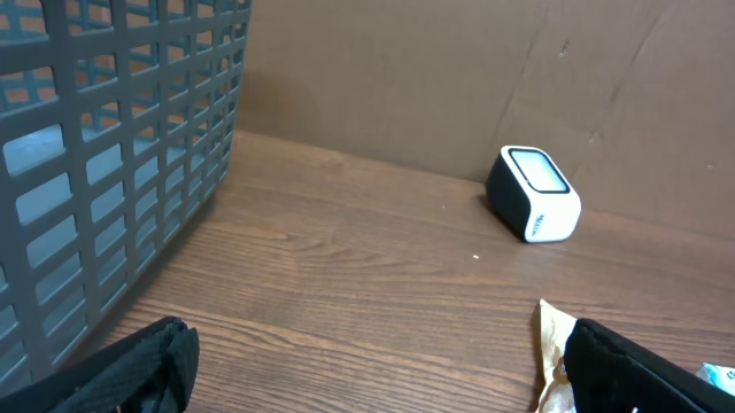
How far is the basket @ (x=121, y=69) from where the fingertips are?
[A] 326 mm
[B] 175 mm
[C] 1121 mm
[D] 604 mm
B
